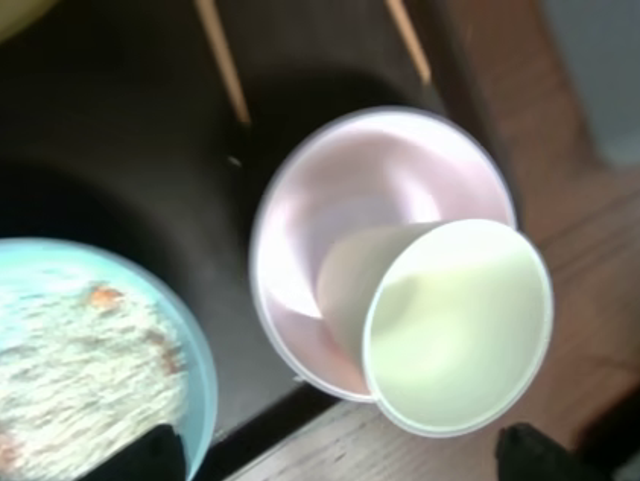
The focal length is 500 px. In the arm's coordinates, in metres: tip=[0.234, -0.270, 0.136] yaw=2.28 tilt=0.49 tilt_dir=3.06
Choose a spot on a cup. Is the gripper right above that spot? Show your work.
Cup: pixel (420, 347)
Where the gripper would land: (227, 312)
Error right in the picture ≈ 0.080 m
Error up in the picture ≈ -0.014 m
Picture right, in the arm's axes = (cos(yaw), sin(yaw)) = (cos(2.28), sin(2.28)) = (-0.651, 0.759)
Picture up, in the arm's axes = (-sin(yaw), cos(yaw)) = (-0.759, -0.651)
Move = error right * picture right + error up * picture up = 0.080 * (-0.651, 0.759) + (-0.014) * (-0.759, -0.651) = (-0.041, 0.070) m
Goal = tip + move = (0.234, -0.270) + (-0.041, 0.070) = (0.193, -0.200) m
Length of the move = sqrt((-0.041)^2 + 0.070^2) = 0.081 m
Lined up (within 0.02 m)? 0.081 >= 0.02, so no
